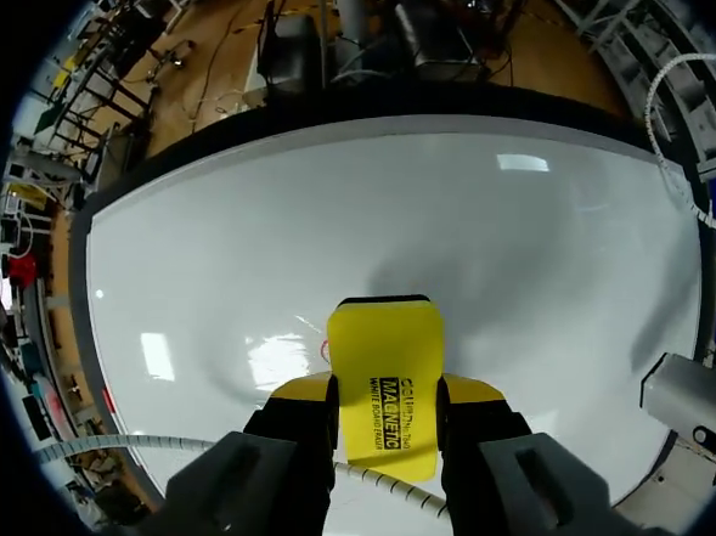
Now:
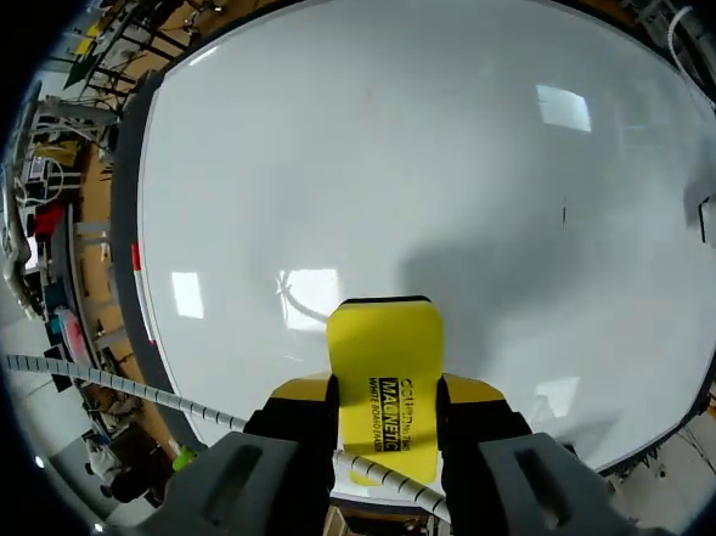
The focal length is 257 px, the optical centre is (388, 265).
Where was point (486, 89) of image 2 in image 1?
hidden
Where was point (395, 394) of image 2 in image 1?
moved
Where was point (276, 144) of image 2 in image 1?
[196, 375]
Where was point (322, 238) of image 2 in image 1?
hidden
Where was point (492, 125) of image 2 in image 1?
hidden
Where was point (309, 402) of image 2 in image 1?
on the gripper
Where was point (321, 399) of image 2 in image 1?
on the gripper
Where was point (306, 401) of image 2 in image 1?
on the gripper
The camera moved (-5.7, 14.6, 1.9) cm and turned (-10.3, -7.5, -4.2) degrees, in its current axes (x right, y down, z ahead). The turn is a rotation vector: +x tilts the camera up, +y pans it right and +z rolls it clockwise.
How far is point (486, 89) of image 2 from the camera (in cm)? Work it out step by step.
Same point in image 1: hidden, so can't triangulate
Estimated depth ~ 14.4 cm
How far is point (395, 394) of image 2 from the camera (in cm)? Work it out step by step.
Same point in image 1: it moved, so can't triangulate
Estimated depth ~ 9.5 cm
